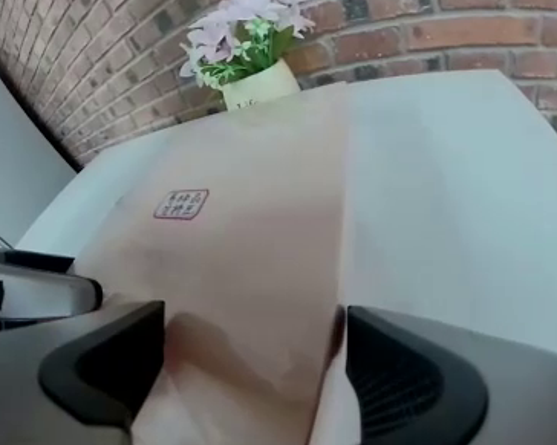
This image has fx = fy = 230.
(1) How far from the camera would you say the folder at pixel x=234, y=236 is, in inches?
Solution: 4.2 inches.
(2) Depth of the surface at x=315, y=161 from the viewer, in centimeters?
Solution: 11.6 centimeters.
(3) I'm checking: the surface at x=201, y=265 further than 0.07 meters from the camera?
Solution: Yep.
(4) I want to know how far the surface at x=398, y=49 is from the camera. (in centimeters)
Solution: 29.0 centimeters.
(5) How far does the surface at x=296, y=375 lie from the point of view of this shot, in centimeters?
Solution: 7.0 centimeters.
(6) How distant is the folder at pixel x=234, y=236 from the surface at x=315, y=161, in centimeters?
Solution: 5.6 centimeters.
